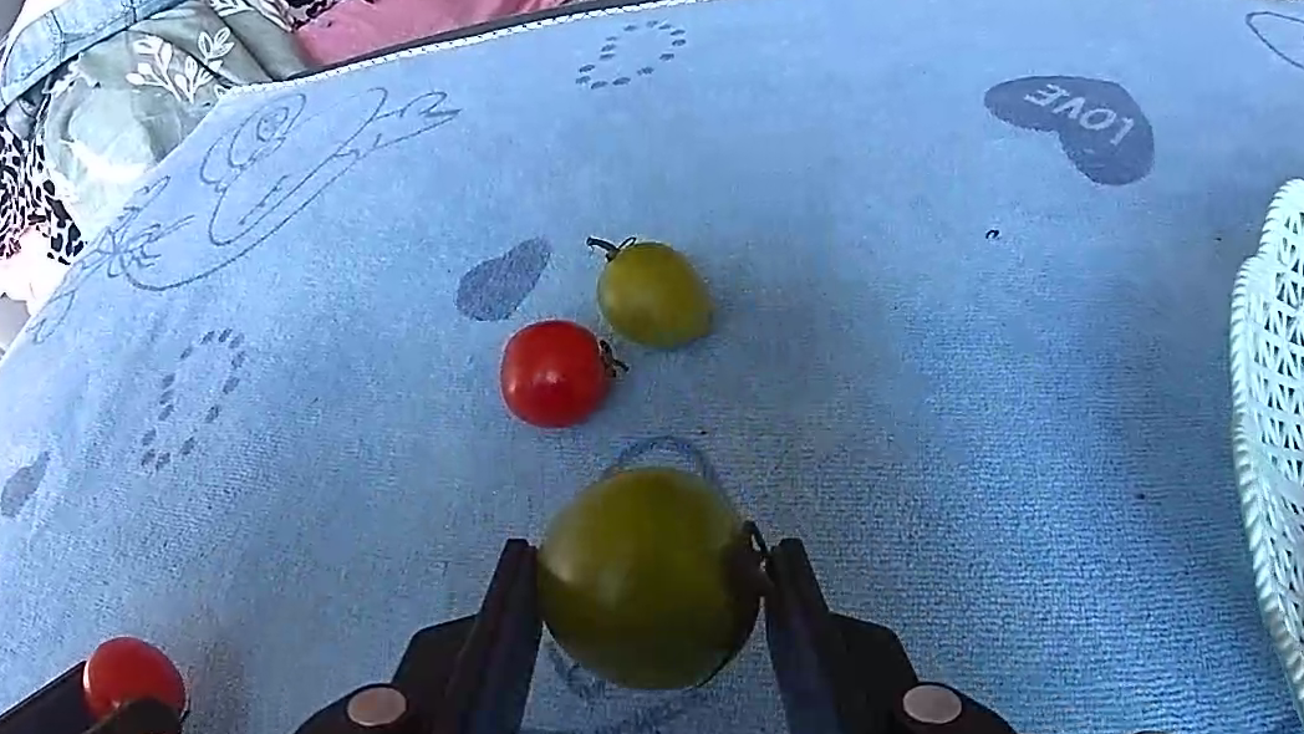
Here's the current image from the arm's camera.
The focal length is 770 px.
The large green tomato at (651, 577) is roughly 30 mm across.
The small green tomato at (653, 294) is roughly 31 mm across.
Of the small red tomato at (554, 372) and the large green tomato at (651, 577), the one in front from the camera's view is the large green tomato.
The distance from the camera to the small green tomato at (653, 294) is 202 mm.
